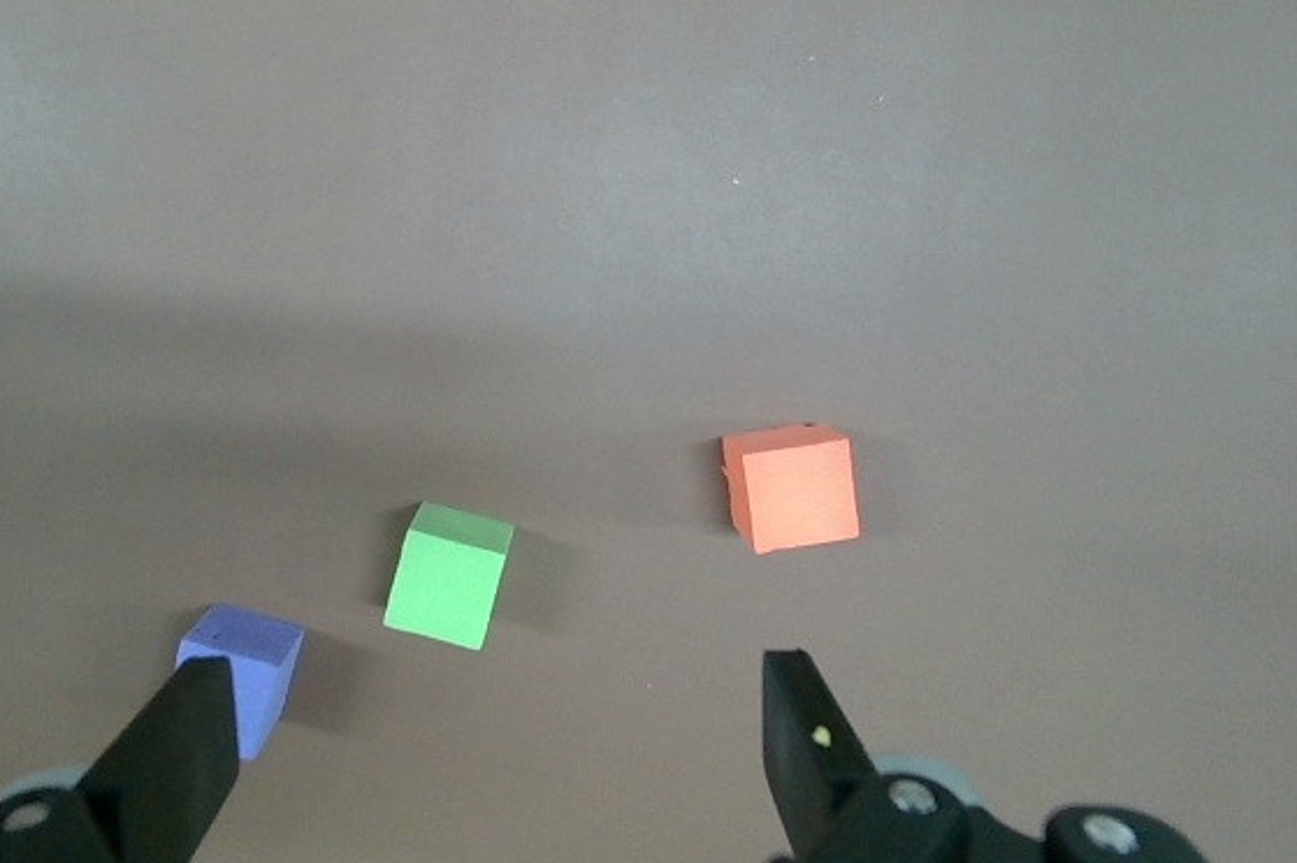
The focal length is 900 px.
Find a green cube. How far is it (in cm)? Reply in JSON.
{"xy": [453, 553], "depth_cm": 51.2}
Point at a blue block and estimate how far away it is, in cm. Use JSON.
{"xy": [263, 646], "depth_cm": 53.6}
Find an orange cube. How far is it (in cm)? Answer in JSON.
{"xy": [790, 474], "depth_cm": 50.7}
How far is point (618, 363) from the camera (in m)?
0.56
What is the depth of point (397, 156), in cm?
54.7
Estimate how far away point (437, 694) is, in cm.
58.2
